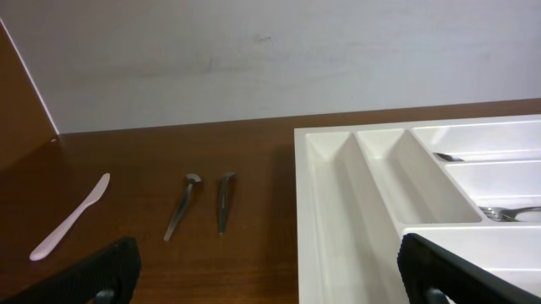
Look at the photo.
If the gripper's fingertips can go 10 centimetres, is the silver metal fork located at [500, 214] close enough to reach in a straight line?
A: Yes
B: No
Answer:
B: No
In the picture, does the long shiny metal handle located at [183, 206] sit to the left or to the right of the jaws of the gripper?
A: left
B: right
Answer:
A: left
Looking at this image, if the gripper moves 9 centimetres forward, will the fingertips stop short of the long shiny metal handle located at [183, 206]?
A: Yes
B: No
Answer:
A: Yes
